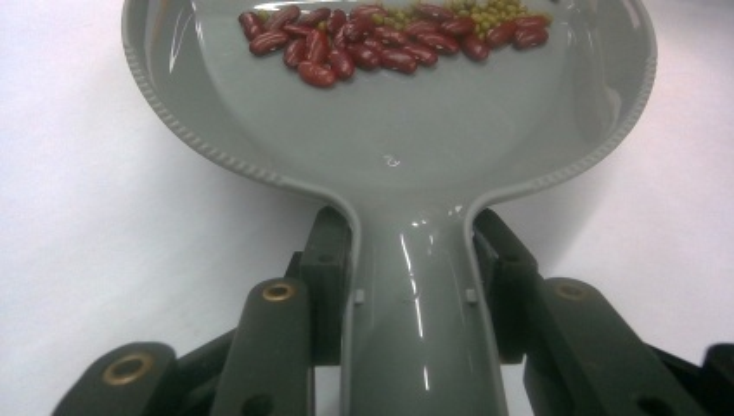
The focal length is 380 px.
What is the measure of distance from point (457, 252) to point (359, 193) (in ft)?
0.110

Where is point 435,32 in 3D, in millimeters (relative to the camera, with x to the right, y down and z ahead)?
(29, -73, 155)

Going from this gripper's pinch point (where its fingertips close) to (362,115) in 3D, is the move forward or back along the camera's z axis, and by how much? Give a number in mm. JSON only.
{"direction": "forward", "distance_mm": 22}

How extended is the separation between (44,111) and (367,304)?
18.3cm

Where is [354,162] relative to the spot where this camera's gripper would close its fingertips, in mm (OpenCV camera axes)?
(-14, -21, 9)

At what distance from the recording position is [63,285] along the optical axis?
13.1 centimetres

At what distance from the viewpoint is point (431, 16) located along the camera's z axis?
0.159 meters

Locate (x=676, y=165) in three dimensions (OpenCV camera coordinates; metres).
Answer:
(0.150, -0.020, 0.180)

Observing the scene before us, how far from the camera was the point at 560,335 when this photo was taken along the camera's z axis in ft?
0.198

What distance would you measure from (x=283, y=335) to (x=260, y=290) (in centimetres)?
1.4

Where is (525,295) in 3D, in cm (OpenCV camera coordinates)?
(3.2, 1.8, 7.4)

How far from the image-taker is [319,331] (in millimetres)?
75

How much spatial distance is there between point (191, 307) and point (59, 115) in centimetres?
11.7

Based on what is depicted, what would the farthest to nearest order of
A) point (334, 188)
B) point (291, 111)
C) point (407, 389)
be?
1. point (291, 111)
2. point (334, 188)
3. point (407, 389)

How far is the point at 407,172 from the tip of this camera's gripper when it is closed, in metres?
0.019

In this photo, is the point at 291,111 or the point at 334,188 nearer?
the point at 334,188

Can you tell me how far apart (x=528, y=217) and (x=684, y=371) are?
10.0 cm

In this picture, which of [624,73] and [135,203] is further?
[135,203]

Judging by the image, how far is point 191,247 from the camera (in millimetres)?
141

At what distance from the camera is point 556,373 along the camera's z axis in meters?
0.062

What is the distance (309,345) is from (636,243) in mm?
157

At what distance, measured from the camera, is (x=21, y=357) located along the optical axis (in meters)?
0.119

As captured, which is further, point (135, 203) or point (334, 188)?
point (135, 203)

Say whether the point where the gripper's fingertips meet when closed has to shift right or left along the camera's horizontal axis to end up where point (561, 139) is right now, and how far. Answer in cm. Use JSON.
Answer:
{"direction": "right", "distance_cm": 5.2}

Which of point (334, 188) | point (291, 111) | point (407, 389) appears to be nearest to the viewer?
point (407, 389)

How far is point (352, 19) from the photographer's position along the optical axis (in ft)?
0.508

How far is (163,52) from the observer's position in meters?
0.126
